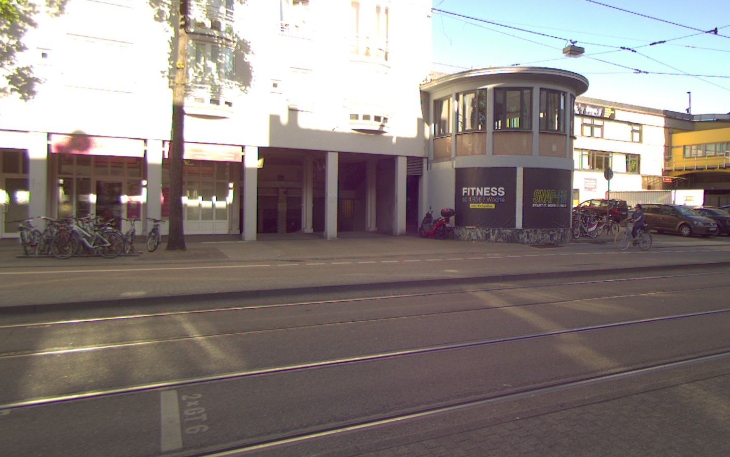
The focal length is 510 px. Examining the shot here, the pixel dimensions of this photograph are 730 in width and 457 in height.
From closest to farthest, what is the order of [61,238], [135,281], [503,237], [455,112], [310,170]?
[135,281]
[61,238]
[503,237]
[455,112]
[310,170]

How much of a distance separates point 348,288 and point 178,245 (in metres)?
8.38

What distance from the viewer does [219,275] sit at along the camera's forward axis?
10.3m

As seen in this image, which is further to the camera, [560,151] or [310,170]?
[310,170]

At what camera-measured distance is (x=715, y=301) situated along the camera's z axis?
8.10m

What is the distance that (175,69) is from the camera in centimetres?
1532

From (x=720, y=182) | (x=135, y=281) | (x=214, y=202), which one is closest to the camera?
(x=135, y=281)

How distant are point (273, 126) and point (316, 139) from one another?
1.78 m

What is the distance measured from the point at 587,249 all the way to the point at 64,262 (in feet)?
50.6

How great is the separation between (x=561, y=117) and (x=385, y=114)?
745 cm

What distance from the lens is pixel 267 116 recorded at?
1992cm

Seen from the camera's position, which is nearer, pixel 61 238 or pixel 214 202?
pixel 61 238

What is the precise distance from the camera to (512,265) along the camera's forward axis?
1156cm

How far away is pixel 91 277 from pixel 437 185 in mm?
14973

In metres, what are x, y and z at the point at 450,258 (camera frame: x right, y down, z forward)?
(2.36, 0.78, 13.82)

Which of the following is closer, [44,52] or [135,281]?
[135,281]

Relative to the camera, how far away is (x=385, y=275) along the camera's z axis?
384 inches

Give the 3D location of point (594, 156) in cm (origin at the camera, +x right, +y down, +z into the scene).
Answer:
(2485, -749, 5297)

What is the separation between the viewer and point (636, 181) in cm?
4897

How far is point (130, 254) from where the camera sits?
14.9m

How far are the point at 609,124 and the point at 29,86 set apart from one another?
46455 mm

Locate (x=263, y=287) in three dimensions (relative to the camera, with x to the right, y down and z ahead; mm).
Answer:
(-1658, 935, 8683)

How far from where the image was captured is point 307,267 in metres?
11.6
